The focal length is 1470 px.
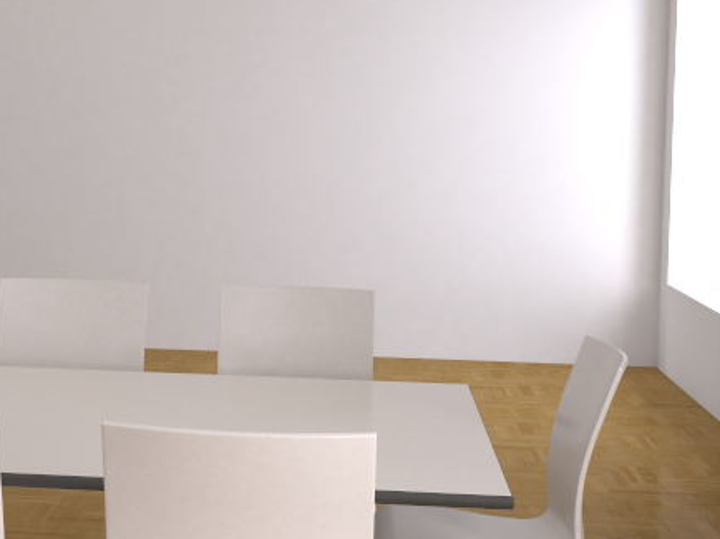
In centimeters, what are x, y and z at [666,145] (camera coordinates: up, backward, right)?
(74, -883, 178)

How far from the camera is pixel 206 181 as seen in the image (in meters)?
8.90

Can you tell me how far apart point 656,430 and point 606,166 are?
218 centimetres

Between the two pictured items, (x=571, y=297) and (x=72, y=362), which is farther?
(x=571, y=297)

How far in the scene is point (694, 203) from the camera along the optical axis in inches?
342

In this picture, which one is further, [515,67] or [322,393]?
[515,67]

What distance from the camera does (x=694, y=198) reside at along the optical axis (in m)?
8.68

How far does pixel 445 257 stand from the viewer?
895 centimetres

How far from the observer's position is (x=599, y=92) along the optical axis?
8843 mm

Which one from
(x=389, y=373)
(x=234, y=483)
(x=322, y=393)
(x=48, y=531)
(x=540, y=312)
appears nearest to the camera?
(x=234, y=483)

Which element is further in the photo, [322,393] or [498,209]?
[498,209]

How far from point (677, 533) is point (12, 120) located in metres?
5.07

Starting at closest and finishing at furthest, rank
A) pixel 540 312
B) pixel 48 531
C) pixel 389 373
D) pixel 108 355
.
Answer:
pixel 108 355
pixel 48 531
pixel 389 373
pixel 540 312

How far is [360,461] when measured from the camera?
254 cm

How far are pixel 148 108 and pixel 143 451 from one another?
6523 mm

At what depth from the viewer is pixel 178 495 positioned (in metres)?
2.55

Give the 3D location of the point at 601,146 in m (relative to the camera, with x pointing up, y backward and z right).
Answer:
(0.73, -8.88, 1.42)

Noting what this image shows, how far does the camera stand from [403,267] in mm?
8957

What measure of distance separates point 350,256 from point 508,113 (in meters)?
1.27

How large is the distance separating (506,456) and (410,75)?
10.0ft

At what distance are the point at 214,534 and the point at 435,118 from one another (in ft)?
21.2

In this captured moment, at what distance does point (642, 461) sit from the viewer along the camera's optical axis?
653cm

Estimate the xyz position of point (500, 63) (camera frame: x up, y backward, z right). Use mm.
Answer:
(1227, -8830, 829)
